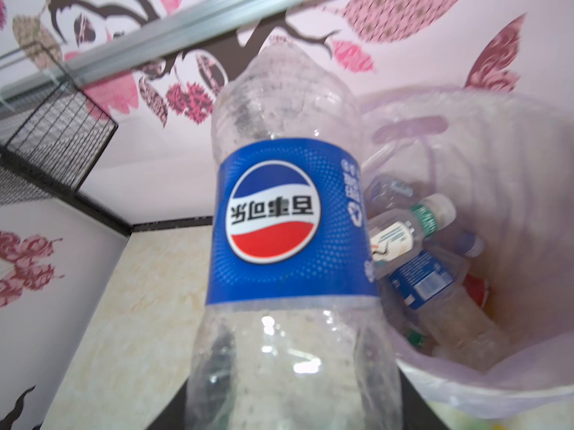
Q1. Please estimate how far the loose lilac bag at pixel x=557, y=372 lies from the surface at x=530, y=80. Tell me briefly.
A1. My estimate is 409 millimeters.

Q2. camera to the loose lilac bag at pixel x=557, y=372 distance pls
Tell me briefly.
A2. The loose lilac bag at pixel x=557, y=372 sits about 135 millimeters away.

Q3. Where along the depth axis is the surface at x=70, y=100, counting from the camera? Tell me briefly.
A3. About 389 millimeters from the camera.

